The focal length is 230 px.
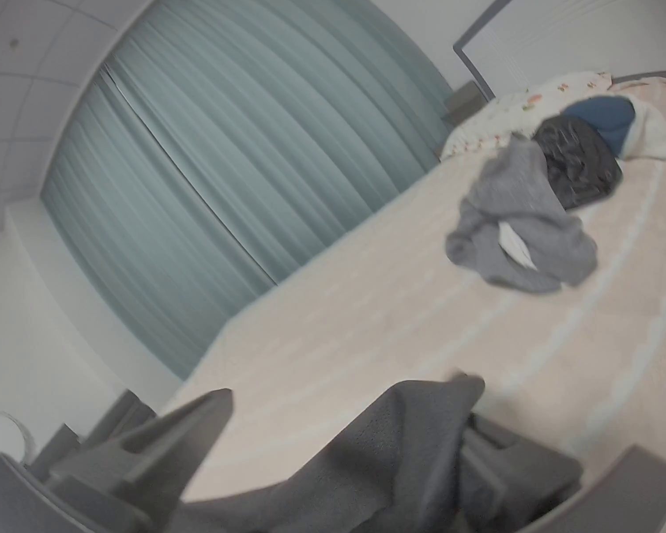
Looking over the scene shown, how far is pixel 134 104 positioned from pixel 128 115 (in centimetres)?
9.3

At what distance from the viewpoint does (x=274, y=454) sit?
23.3cm

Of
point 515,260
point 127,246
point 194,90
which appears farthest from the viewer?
point 127,246

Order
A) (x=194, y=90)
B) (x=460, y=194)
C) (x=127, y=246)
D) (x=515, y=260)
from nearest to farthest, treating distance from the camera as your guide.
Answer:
(x=515, y=260), (x=460, y=194), (x=194, y=90), (x=127, y=246)

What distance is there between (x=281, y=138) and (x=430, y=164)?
93.1 centimetres

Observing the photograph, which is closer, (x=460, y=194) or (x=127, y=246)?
(x=460, y=194)

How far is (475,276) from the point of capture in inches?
11.33

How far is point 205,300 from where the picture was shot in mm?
1564

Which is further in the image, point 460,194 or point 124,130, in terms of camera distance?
point 124,130

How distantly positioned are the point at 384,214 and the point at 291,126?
0.801 metres

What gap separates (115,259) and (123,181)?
2.281ft

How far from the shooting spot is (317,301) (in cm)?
60.9

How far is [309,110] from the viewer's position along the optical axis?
1.179 metres

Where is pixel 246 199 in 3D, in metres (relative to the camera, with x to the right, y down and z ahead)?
(-0.538, -0.422, 1.337)

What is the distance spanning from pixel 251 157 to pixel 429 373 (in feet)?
4.670

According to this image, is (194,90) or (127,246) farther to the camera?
(127,246)

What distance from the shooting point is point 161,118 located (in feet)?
3.769

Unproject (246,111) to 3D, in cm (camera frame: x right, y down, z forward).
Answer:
(-50.6, -94.7, 117.1)

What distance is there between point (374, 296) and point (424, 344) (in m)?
0.184

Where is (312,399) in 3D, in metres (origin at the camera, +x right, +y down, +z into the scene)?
(-0.027, 0.188, 0.292)

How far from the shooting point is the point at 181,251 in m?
1.440

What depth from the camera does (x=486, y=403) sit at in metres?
0.152

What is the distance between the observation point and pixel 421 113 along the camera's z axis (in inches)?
49.32
